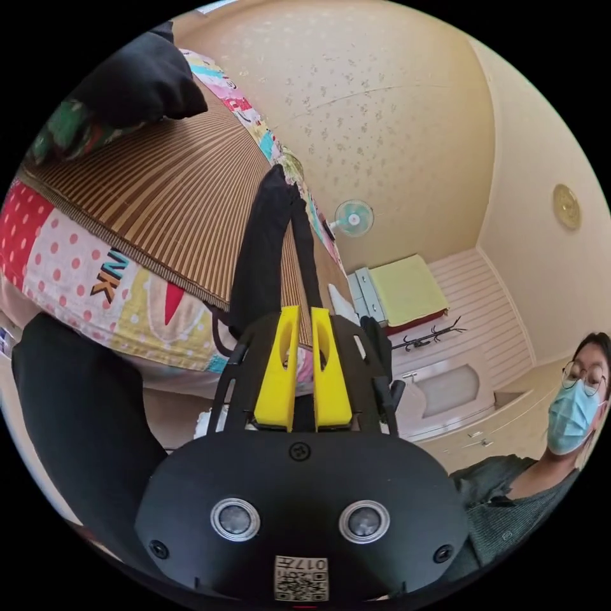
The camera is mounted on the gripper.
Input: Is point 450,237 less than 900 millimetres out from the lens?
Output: No.
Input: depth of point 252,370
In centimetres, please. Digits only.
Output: 7.7
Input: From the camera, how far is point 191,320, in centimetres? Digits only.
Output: 18.1
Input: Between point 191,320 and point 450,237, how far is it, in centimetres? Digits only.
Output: 313.5
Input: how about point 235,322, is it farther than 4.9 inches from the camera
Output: Yes.
